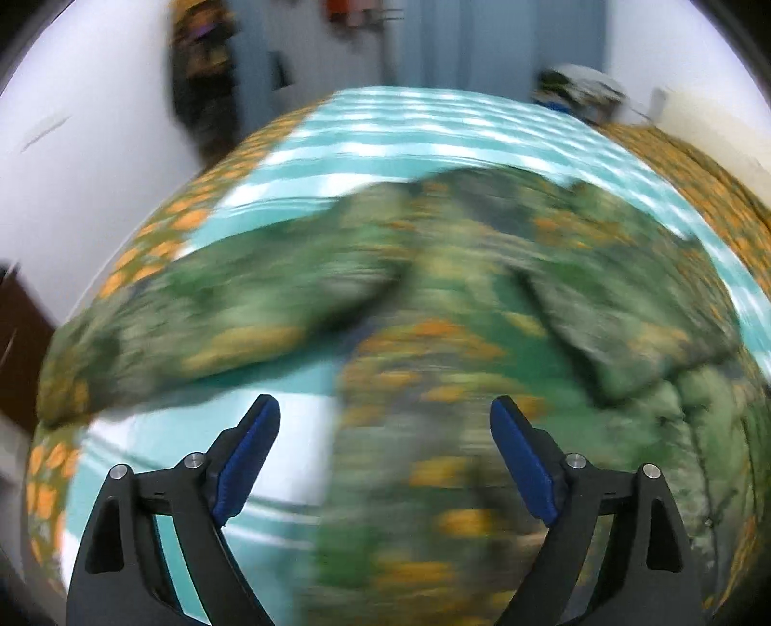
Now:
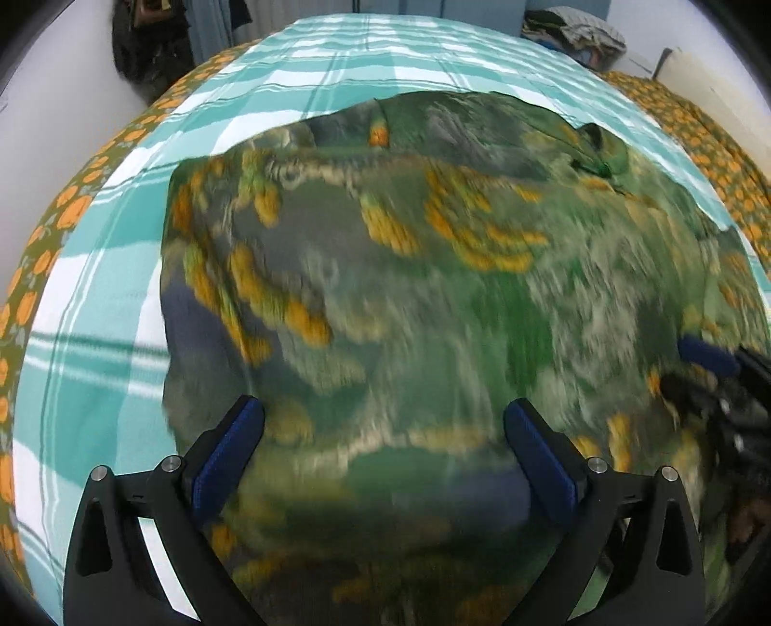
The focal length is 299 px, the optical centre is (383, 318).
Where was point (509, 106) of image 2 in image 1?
[511, 174]
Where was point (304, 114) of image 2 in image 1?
[376, 178]
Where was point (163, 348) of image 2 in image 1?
hidden
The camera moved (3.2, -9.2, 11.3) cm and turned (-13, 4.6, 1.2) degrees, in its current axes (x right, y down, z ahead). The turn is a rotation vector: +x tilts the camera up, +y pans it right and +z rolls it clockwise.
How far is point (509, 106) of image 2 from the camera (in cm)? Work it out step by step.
In image 1: (511, 174)
Lens distortion: too large to triangulate
Estimated depth ≈ 19.3 cm
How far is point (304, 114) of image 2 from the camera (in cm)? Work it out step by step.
In image 1: (376, 178)
Lens distortion: too large to triangulate
Estimated depth ≈ 23.3 cm
